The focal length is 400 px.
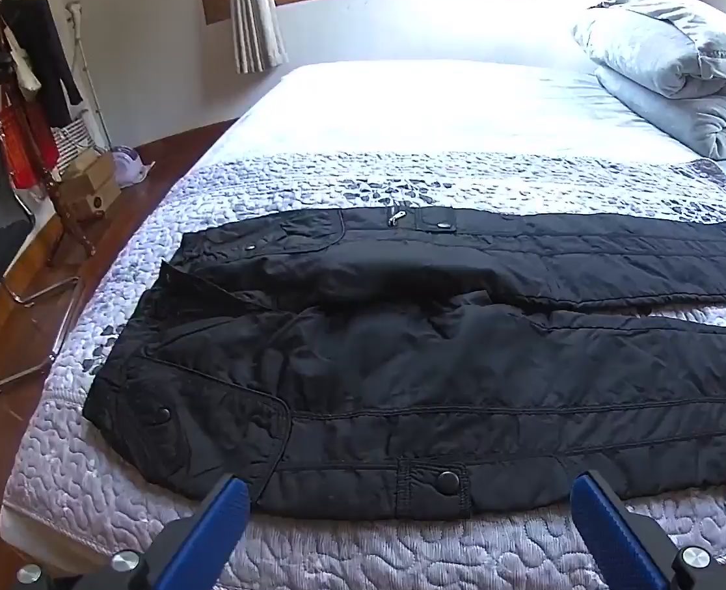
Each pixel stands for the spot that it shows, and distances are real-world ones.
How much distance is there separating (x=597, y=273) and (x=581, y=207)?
223mm

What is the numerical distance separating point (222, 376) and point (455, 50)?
203.4cm

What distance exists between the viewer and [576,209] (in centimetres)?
59.8

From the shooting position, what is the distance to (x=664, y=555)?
54mm

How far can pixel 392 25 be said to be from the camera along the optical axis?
1726mm

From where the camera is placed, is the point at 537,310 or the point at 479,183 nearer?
the point at 537,310

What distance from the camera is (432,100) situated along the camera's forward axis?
1.06 metres

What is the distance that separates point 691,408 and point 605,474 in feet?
0.45

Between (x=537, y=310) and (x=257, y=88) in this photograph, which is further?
(x=257, y=88)

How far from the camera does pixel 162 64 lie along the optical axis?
189.7 centimetres

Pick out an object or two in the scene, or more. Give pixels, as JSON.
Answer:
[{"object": "folded grey duvet", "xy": [691, 67]}]

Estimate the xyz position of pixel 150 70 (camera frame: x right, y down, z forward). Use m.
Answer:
(-1.317, -1.413, 1.911)

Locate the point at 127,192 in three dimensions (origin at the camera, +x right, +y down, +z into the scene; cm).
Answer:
(-150.6, -70.1, 218.2)

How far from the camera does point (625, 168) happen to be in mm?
717

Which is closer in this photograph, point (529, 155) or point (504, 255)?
point (504, 255)

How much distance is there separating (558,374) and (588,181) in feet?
1.68

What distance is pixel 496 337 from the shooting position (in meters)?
0.37

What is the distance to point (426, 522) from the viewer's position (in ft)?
0.91
